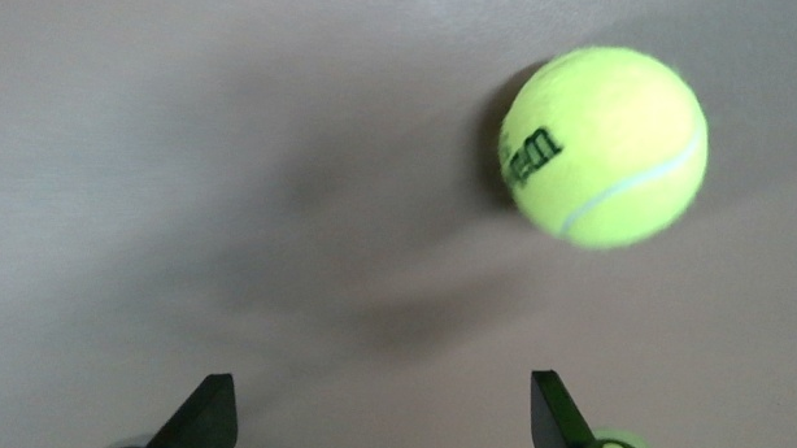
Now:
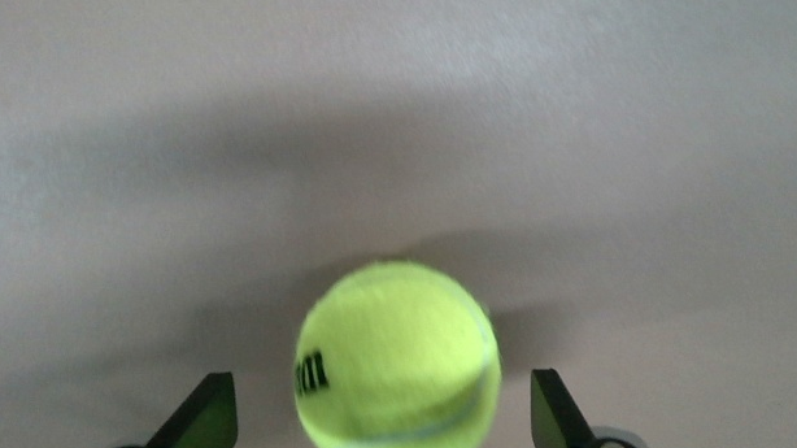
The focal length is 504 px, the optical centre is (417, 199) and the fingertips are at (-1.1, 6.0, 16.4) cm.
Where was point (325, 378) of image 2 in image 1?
[557, 145]
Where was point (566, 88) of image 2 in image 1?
out of view
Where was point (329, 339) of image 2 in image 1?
[553, 112]
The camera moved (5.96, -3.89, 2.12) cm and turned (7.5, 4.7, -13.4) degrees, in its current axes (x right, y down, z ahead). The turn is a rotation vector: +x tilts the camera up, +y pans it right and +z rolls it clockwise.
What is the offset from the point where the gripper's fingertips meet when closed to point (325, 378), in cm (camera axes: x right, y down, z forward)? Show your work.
Same point in image 1: (557, 145)
Lens distortion: small
Without the rotation = (557, 145) rotated by (-7.5, -4.7, 13.4) degrees = (514, 239)
Parallax in x = 514 − 325 = 189 px
Pixels from centre = 514 − 417 = 97 px
Depth = (focal length × move right − pixels from centre × move ahead) ÷ parallax = (504 × 5.96 − 97 × 2.12) ÷ 189 = (3003.84 − 205.64) ÷ 189 = 2798.2 ÷ 189 = 14.8 cm
Right of the camera = (x − centre x) × depth ÷ focal length = (325 − 417) × 14.8 ÷ 504 = -2.7 cm
Down from the camera = (y − centre y) × depth ÷ focal length = (378 − 199) × 14.8 ÷ 504 = 5.3 cm
From the fingertips = (right, down, depth) − fingertips = (-2.7, 5.3, 14.8) − (-1.1, 6.0, 16.4) = (-1.6, -0.7, -1.6) cm
If I closed now, would that point be between the fingertips? yes
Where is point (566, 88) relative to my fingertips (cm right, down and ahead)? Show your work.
Same point in image 1: out of view, so can't triangulate
Depth by eye ≈ 17.9 cm
Right of the camera = (x − centre x) × depth ÷ focal length = (566 − 417) × 17.9 ÷ 504 = 5.3 cm
Down from the camera = (y − centre y) × depth ÷ focal length = (88 − 199) × 17.9 ÷ 504 = -3.9 cm
From the fingertips = (right, down, depth) − fingertips = (5.3, -3.9, 17.9) − (-1.1, 6.0, 16.4) = (6.4, -9.9, 1.5) cm
If I closed now, would that point be between the fingertips? no
